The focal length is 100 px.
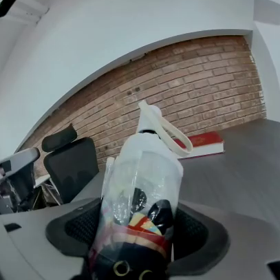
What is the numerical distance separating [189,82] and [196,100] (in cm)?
14.9

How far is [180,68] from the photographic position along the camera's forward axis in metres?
0.677

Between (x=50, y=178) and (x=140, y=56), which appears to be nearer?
(x=140, y=56)

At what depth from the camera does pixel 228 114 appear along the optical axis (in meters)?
0.679

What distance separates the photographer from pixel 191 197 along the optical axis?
0.790 ft

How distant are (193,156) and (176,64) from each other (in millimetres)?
685

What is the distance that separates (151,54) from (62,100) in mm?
892

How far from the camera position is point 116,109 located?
0.858 meters

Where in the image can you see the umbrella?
(141,179)

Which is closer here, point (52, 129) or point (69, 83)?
point (69, 83)

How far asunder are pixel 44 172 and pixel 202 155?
7.211 ft

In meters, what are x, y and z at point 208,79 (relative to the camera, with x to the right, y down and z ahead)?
(0.518, -0.465, 0.653)

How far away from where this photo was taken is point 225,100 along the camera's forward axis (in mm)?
662

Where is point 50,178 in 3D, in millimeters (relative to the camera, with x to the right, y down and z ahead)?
(-1391, 573, 1230)

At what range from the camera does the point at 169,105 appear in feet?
2.517

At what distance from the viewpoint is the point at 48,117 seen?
1036 mm

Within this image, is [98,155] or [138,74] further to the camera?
[98,155]

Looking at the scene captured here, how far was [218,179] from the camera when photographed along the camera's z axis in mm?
257
